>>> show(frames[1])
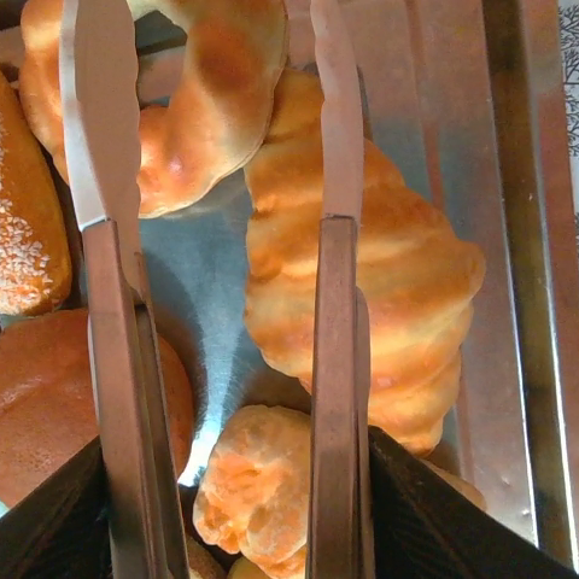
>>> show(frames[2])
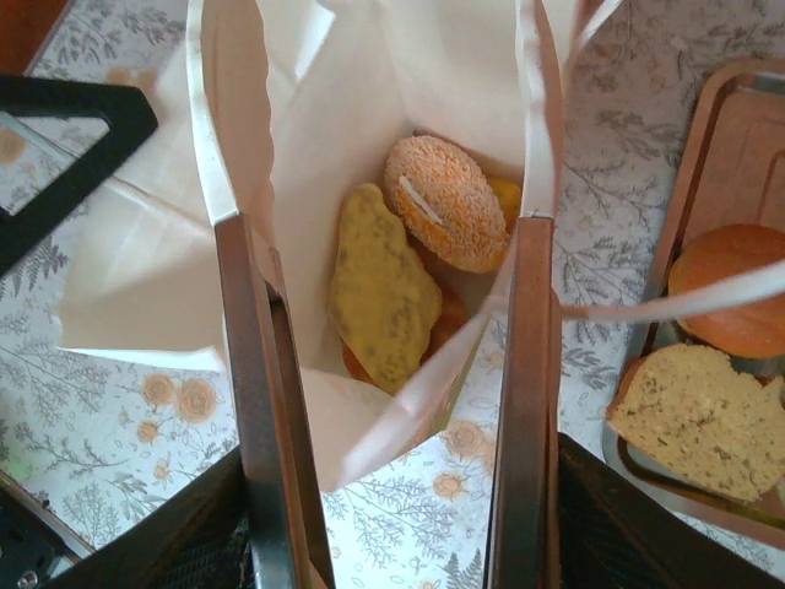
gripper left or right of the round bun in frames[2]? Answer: Left
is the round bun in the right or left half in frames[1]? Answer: Left
